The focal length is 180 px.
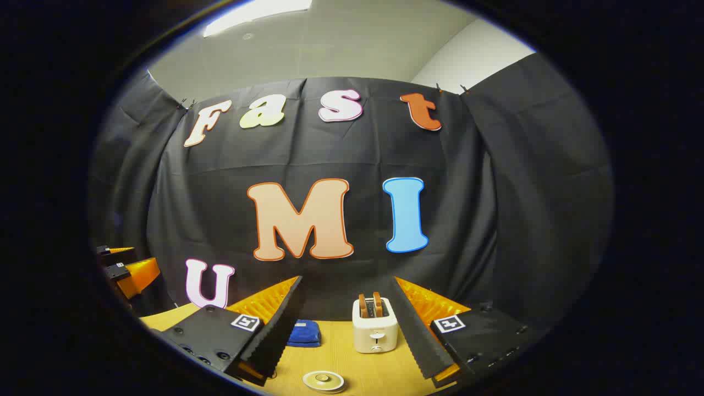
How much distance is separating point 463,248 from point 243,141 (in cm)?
109.6

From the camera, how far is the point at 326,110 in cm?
75.6

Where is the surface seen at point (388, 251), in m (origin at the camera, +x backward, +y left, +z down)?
(-0.626, -0.132, 0.205)

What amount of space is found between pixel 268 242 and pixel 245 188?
0.26 meters

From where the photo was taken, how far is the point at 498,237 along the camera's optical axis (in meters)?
0.59

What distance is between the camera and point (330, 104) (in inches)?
30.23

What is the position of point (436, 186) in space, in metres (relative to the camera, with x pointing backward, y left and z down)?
(-0.689, -0.357, -0.077)

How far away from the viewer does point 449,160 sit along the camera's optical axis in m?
0.72

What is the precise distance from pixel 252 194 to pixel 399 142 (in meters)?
0.67

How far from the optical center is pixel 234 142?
2.040 feet

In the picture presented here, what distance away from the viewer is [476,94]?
70.7 cm

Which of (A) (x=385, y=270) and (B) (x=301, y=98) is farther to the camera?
(B) (x=301, y=98)

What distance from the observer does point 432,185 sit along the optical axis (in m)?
0.69

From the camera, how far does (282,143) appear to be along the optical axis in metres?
0.66

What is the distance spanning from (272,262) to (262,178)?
37.0 centimetres

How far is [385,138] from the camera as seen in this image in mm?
725

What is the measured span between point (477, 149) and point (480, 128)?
7.36 inches

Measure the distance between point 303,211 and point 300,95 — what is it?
70.5 centimetres

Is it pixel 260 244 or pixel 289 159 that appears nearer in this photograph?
pixel 260 244

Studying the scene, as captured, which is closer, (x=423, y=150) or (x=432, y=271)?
(x=432, y=271)

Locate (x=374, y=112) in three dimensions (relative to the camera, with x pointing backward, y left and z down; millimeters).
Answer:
(-768, -107, -509)
